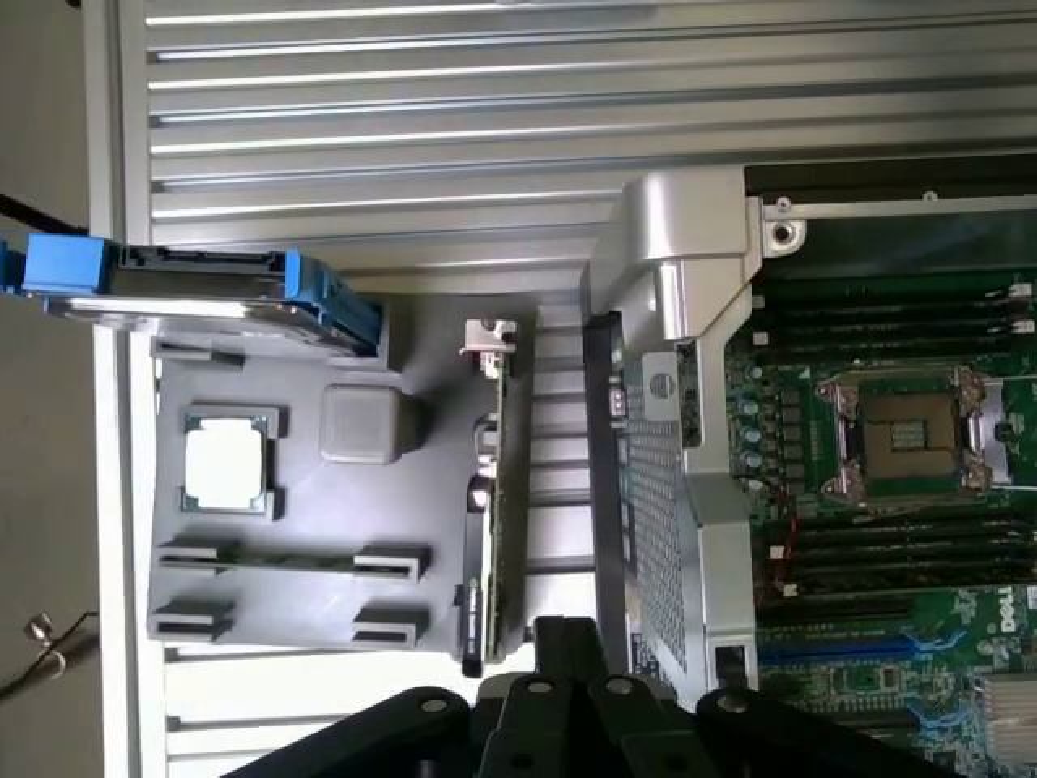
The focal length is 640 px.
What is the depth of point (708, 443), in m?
0.223
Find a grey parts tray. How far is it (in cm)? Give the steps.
Position in the image: (354, 558)
Endpoints: (157, 462), (527, 476)
Size in pixels = sqrt((527 - 157)**2 + (476 - 462)**2) = 370 px
True size ~ 21.6 cm
Depth = focal length * true size / size in pixels = 640 * 21.6 / 370 = 37.4 cm
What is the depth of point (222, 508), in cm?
35.7
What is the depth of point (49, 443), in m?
1.231
